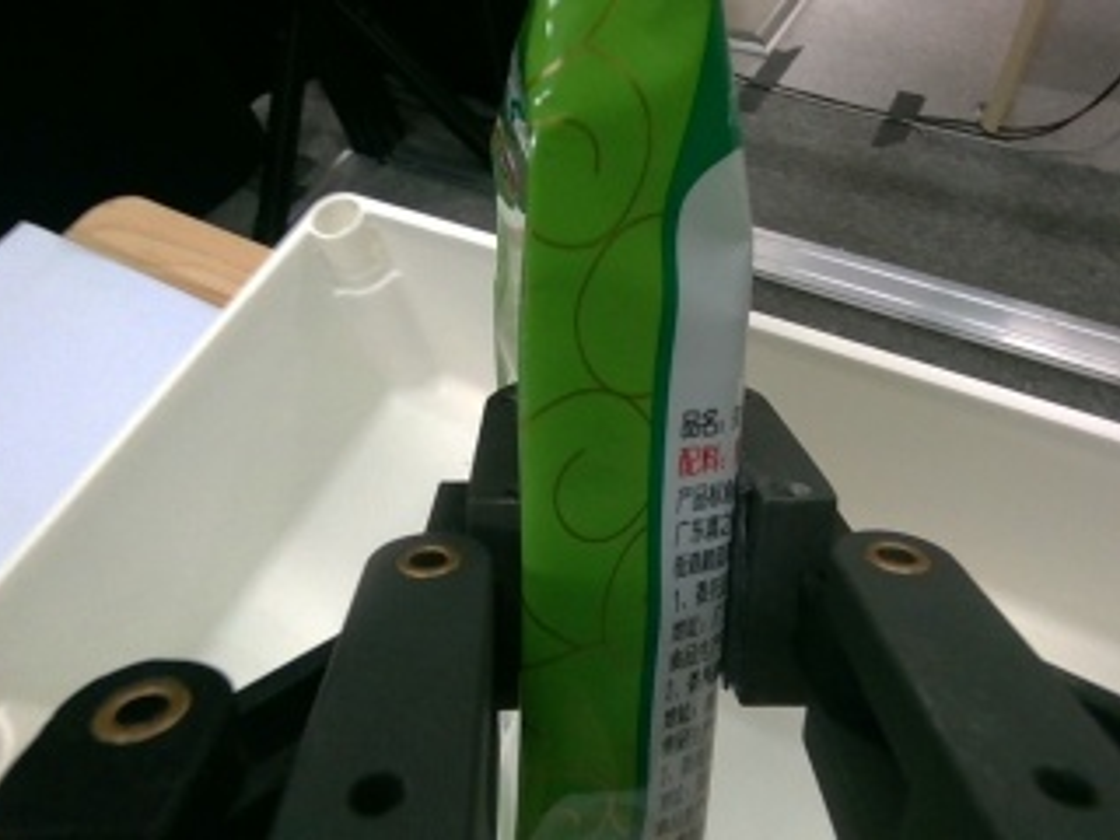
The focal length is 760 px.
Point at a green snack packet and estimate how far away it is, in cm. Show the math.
Position in the image: (624, 316)
Edges: (519, 420), (740, 420)
Apparent size = 740 - 519 = 221 px
True size ~ 2.2 cm
Depth = focal length * true size / apparent size = 760 * 2.2 / 221 = 7.6 cm
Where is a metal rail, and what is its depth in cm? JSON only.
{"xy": [1044, 330], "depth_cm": 102.2}
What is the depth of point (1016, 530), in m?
0.198
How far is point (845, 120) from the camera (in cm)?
135.1
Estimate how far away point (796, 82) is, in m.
1.429
